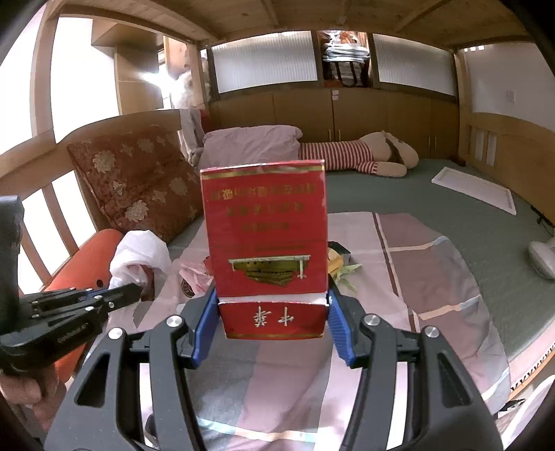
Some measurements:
Input: distance camera the spot at (314, 355)
(in meters)
Output: 0.280
Input: Tell me how far into the scene the spot at (348, 212) sits, measured from the camera. (in meters)
Output: 0.656
Input: Which object has the greater depth, the spot at (376, 131) or the spot at (289, 221)?
Output: spot at (376, 131)
Input: The spot at (190, 85) — depth? (in meters)
Output: 1.137
Input: What is the distance between the camera and the spot at (390, 75)? (in meters)
Output: 1.019
